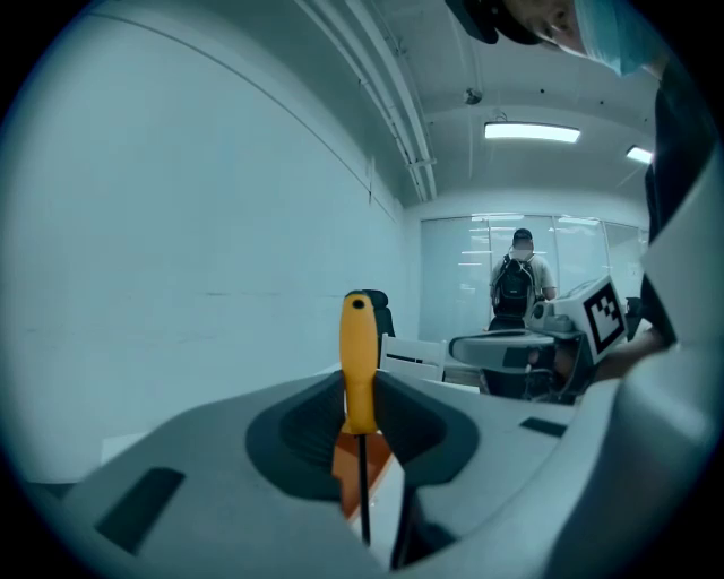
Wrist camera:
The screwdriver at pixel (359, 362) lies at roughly 0.1 m from the camera.
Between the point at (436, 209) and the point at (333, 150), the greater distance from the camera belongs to the point at (436, 209).
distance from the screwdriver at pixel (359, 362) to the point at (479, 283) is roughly 2.8 m
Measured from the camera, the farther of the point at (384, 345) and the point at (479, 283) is the point at (479, 283).
